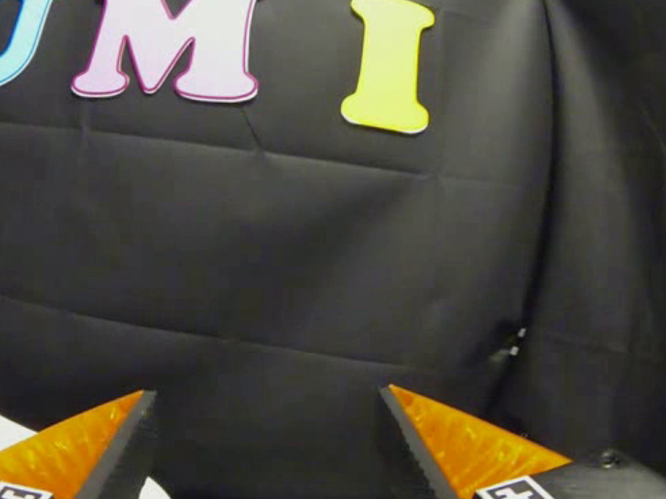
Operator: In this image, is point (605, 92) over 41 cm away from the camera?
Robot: Yes
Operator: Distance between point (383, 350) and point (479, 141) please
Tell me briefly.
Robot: ~47.5 cm
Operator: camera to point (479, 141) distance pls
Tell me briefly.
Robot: Around 78.4 cm.
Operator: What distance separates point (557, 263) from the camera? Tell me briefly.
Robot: Depth: 81.5 cm.
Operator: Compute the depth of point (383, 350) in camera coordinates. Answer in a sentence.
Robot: The camera is 78.5 cm from point (383, 350).
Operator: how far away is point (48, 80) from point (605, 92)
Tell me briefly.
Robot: Straight line: 105.7 cm.
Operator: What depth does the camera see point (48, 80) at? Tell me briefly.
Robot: Looks like 66.1 cm.
